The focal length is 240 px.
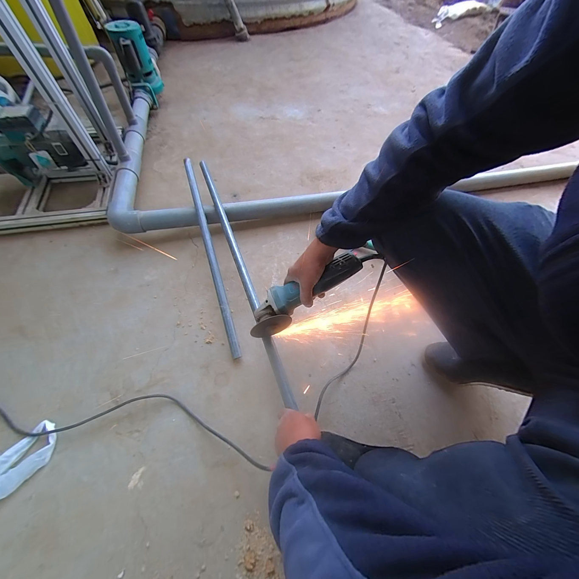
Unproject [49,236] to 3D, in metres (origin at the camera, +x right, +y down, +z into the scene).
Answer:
(-0.797, -0.177, 0.811)

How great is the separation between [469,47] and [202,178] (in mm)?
2399

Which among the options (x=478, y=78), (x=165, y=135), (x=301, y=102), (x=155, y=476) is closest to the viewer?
(x=478, y=78)

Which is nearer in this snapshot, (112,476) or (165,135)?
(112,476)

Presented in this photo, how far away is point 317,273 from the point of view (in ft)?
1.609

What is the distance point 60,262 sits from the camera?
76.7cm

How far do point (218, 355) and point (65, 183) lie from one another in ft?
3.132

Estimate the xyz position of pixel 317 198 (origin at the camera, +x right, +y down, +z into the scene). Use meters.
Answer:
(0.102, -0.329, 0.882)

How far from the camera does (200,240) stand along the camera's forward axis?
0.848 m

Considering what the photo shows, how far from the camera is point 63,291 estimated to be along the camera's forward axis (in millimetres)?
725

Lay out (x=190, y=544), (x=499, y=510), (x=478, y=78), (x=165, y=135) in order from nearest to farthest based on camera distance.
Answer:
1. (x=499, y=510)
2. (x=478, y=78)
3. (x=190, y=544)
4. (x=165, y=135)

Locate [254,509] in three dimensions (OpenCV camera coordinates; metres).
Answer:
(-0.070, 0.444, 0.493)

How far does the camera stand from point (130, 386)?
606 millimetres

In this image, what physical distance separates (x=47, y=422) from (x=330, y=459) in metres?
0.649

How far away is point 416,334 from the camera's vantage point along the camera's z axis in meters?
0.700

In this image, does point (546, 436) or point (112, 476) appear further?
point (112, 476)

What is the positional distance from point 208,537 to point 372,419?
16.24 inches

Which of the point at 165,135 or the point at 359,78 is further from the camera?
the point at 359,78

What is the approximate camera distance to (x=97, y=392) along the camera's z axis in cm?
59.6

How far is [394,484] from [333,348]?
1.300 ft

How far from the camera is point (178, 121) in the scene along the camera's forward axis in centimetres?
123.4

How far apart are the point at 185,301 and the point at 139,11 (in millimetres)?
1688

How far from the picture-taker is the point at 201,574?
44.3cm
